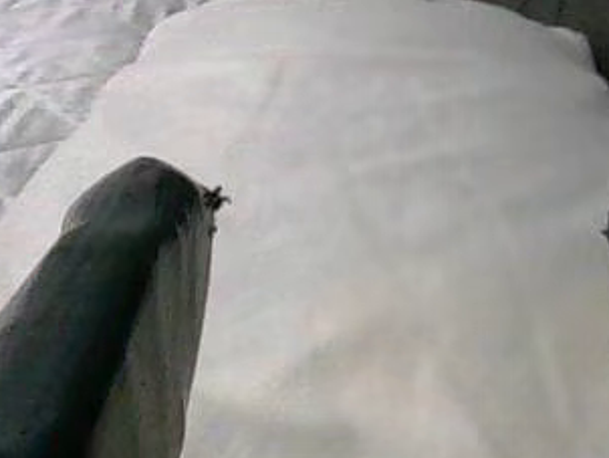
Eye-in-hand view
Tell me if the spot at pixel [186, 253] is farther away than the spot at pixel [359, 430]. Return a boolean.
False

Work out how far the spot at pixel [138, 279] is from the camera's viewpoint.
About 7.4 centimeters.

closer to camera: the spot at pixel [13, 83] or the spot at pixel [343, 224]?
The spot at pixel [343, 224].

